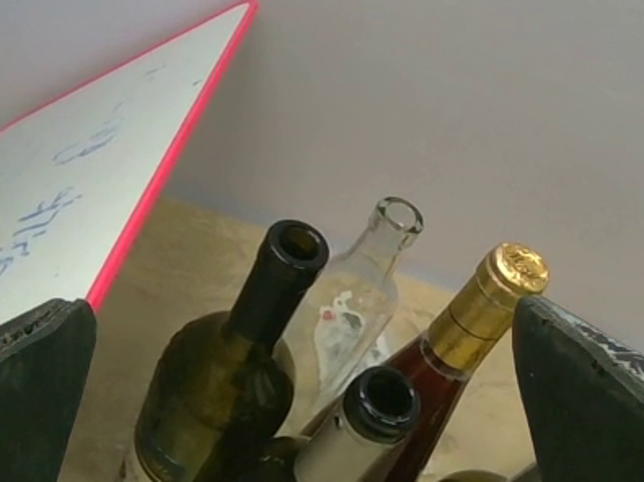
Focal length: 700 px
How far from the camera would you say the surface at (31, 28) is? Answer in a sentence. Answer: The range from the camera to the surface at (31, 28) is 59.9cm.
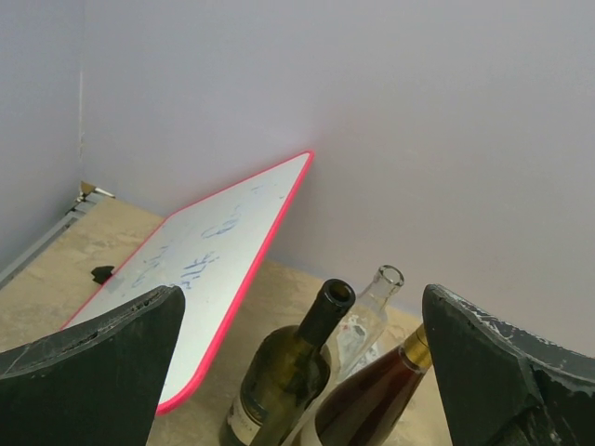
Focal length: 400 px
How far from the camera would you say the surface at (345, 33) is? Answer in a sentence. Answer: The range from the camera to the surface at (345, 33) is 49.2cm.
